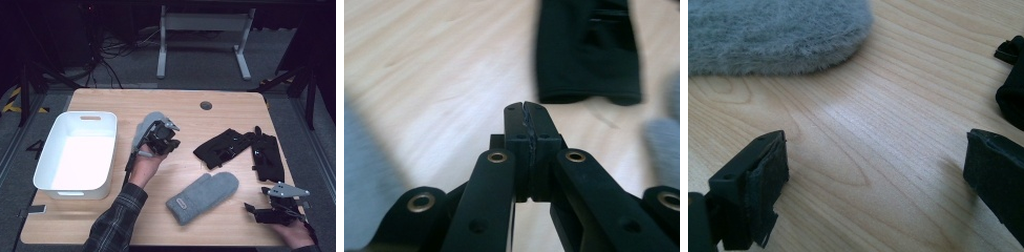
How far does the camera sit from the black glove at x=587, y=51? (Unit: centimeters) Digits only.
=> 20
How far does the camera sit from the surface at x=618, y=23? (Unit: centimeters) Digits only.
=> 22
How far does the camera sit from the surface at x=399, y=69? (Unit: centimeters) Digits only.
=> 20
